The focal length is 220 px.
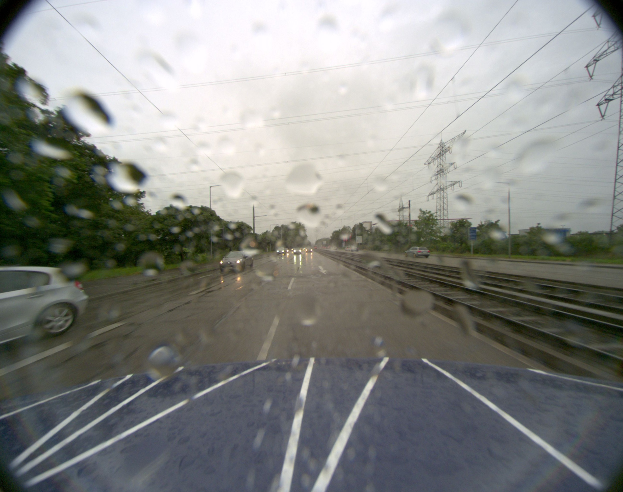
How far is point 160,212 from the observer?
19.2 m

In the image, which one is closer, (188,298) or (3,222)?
(188,298)

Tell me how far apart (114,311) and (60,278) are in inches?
60.3

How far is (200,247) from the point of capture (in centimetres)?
2427

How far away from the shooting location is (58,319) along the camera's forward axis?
421 cm

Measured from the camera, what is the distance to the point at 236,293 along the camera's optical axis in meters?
8.17

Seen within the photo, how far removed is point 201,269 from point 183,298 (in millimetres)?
10422

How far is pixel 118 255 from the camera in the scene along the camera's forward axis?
2240 centimetres

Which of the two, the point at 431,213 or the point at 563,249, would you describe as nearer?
the point at 563,249

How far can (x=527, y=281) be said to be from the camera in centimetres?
926

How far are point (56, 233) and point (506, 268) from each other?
28.4 m

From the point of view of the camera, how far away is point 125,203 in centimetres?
2805

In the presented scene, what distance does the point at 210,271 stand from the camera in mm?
16214

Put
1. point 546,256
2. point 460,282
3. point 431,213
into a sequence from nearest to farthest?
point 460,282 < point 546,256 < point 431,213

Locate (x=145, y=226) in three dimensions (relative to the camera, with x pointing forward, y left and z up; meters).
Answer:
(20.26, 15.50, 2.02)

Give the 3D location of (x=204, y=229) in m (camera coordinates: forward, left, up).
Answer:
(24.32, 12.02, 2.06)

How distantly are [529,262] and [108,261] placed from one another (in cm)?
3936

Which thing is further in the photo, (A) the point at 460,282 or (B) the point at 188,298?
(A) the point at 460,282

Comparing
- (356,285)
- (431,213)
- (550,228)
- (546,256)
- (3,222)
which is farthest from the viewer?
(550,228)

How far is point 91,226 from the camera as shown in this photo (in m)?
14.1

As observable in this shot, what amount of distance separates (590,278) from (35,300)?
776 inches

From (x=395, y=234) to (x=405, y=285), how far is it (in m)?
45.5

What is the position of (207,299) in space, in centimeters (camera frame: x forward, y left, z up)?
(739, 355, -174)
